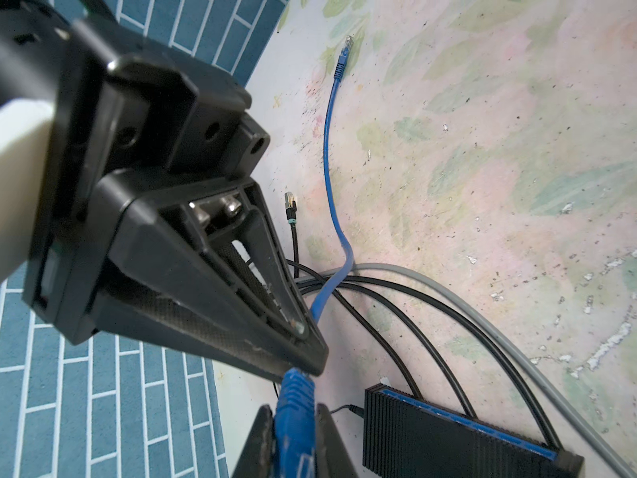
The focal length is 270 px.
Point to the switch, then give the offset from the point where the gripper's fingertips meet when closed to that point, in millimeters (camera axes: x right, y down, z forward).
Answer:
(456, 430), offset (112, 74, 110)

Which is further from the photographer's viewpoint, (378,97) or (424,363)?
(378,97)

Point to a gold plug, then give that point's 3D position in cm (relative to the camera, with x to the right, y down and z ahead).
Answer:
(290, 204), at (-4.3, -4.4, 39.2)

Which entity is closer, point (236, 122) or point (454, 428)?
point (236, 122)

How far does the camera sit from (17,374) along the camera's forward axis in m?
0.358

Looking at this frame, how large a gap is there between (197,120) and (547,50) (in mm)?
260

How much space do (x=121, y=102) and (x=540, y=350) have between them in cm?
26.6

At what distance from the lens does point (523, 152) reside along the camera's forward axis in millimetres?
223

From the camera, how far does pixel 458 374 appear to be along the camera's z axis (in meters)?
0.230

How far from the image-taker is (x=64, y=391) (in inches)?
15.12

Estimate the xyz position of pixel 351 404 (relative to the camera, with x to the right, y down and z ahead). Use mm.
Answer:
(34, 163, 274)

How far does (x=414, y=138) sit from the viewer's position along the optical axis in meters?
0.284

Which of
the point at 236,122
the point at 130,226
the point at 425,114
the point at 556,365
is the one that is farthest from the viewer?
the point at 425,114

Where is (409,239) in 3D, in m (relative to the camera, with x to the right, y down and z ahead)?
(0.088, 0.003, 0.274)

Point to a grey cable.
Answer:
(456,298)

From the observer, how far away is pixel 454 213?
0.821 ft

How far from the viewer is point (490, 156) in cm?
23.7

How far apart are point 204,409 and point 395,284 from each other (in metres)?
0.492

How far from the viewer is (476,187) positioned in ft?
0.790

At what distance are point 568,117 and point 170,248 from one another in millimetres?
263
